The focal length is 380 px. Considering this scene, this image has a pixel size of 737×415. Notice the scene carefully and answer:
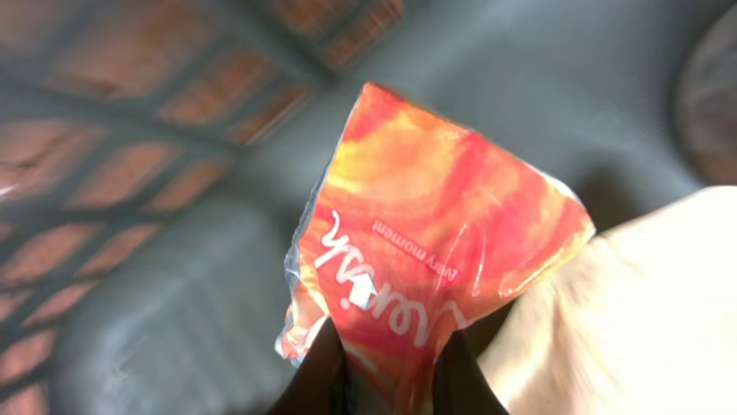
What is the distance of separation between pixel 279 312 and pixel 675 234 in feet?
0.411

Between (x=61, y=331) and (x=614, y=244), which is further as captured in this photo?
(x=61, y=331)

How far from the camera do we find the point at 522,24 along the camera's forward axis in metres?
0.115

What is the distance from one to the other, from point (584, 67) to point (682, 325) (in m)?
0.076

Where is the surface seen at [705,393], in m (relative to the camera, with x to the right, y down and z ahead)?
(0.082, 0.045, 0.091)

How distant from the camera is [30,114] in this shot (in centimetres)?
6.7

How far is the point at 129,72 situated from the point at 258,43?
27 mm

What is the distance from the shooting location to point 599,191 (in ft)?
0.367

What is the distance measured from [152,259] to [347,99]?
9.5cm

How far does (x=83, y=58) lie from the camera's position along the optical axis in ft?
0.210

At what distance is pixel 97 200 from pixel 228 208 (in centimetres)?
4.3

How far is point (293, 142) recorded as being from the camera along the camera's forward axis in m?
0.126

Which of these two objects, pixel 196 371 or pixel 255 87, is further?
pixel 196 371

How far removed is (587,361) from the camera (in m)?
0.100

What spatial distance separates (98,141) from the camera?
8.2 cm

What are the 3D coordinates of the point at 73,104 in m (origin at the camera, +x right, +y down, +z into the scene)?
(-0.057, -0.020, 0.070)

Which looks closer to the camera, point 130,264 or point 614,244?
point 614,244

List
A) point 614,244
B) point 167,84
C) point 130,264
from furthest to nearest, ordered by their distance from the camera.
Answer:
point 130,264, point 614,244, point 167,84

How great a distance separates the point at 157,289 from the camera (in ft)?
0.492

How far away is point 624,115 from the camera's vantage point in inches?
4.30

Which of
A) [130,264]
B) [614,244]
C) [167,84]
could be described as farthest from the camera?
[130,264]

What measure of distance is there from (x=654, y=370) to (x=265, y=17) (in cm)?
12.7

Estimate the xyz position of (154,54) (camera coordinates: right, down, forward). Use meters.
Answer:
(-0.042, -0.030, 0.071)
